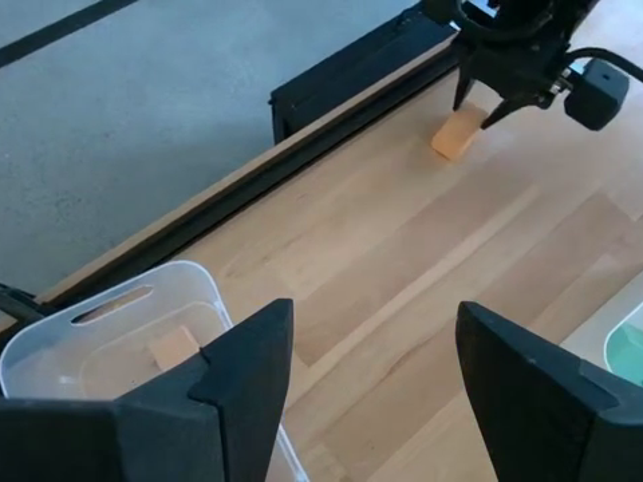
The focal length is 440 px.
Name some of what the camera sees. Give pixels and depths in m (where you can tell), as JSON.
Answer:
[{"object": "clear tub", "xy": [59, 340]}, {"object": "pale block", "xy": [172, 347], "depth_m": 0.338}]

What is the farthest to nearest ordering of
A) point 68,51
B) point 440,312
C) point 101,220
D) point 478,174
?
1. point 68,51
2. point 101,220
3. point 478,174
4. point 440,312

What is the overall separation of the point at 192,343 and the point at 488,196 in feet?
1.024

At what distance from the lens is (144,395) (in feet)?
0.201

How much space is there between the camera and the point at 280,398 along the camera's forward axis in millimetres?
91

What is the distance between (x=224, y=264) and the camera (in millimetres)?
392

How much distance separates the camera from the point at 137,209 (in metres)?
1.337

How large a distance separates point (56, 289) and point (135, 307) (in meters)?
0.066

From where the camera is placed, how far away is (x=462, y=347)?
0.317 feet

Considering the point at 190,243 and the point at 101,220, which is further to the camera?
the point at 101,220

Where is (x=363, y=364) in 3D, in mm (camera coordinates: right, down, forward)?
(36, 105, 366)

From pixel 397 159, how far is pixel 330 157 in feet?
0.226

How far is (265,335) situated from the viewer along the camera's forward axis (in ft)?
0.271

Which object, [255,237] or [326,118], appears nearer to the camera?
[255,237]

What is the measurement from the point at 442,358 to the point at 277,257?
0.170m

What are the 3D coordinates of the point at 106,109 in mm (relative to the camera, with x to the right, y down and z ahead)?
(-726, -445, 1477)

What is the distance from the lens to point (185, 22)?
163.3 centimetres

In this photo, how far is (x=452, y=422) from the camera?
0.353m
